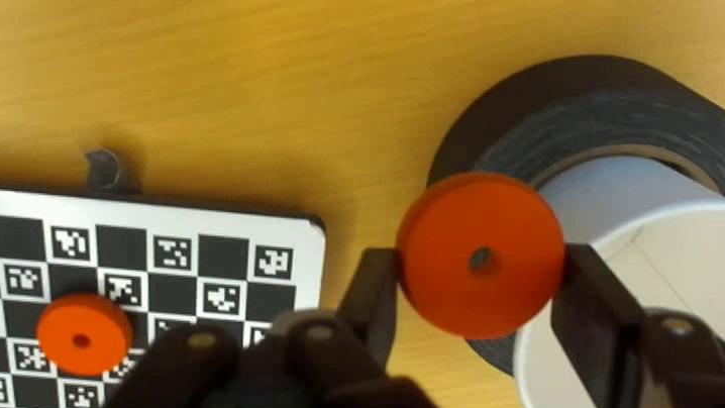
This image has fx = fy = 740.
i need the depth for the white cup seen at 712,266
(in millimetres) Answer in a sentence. It's roughly 255 mm from the lens.
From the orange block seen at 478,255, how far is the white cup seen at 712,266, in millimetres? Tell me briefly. About 128 mm apart.
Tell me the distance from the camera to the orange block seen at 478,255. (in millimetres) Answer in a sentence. The camera is 167 mm from the orange block seen at 478,255.
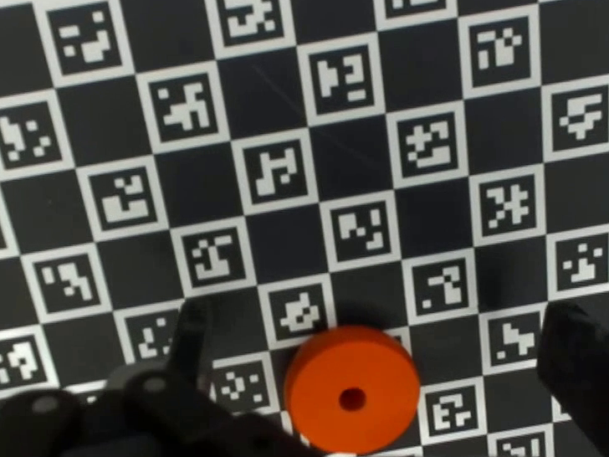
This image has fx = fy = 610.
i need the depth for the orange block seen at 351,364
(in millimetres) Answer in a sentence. It's roughly 164 mm from the lens.
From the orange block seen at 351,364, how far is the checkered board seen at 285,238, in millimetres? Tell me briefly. About 38 mm apart.
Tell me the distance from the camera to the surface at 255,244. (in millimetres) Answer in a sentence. The camera is 163 mm from the surface at 255,244.
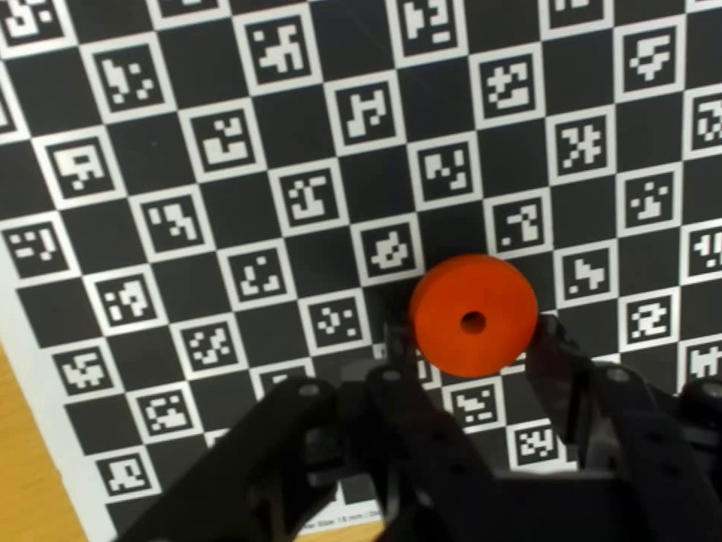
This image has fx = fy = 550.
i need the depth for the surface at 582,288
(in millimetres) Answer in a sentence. It's roughly 173 mm from the lens.
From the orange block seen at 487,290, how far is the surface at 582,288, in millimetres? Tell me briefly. About 39 mm apart.
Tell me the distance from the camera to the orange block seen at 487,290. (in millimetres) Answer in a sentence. The camera is 155 mm from the orange block seen at 487,290.
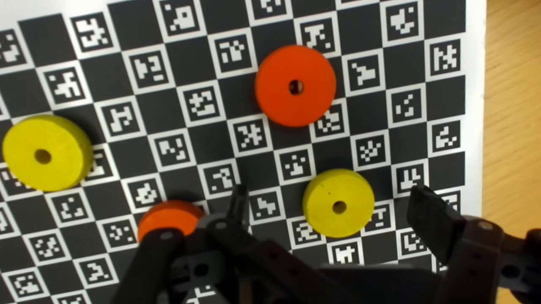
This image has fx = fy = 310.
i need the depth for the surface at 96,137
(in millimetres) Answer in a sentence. It's roughly 152 mm from the lens.
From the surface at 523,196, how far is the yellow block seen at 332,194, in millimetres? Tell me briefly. About 123 mm apart.
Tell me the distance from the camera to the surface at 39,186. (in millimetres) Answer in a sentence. The camera is 147 mm from the surface at 39,186.
